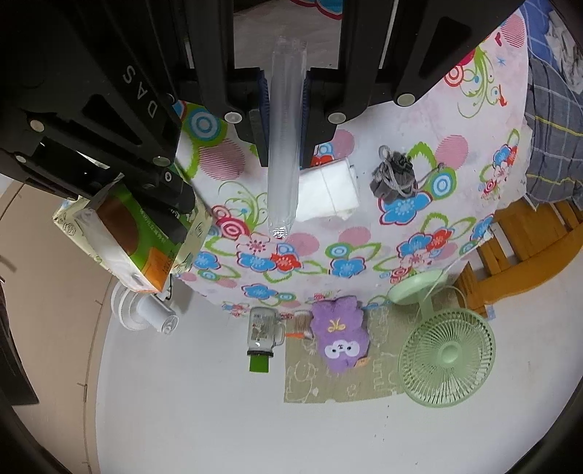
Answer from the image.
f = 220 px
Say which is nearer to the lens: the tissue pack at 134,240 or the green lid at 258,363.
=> The tissue pack
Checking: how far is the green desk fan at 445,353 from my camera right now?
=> Around 28.9 centimeters
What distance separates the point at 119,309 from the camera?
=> Around 58.8 centimeters
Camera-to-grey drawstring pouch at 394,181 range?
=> Around 21.9 centimeters
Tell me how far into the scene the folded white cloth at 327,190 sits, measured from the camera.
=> Around 25.2 centimeters
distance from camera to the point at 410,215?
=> Around 31.3 centimeters
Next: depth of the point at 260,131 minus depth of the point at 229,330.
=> Around -64.0 centimeters
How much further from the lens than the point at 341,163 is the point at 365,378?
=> Around 25.5 centimeters
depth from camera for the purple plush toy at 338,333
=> Around 50.0 centimeters
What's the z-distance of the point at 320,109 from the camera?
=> Around 7.5 centimeters
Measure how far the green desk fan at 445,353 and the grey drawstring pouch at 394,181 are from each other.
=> Around 35.2 centimeters
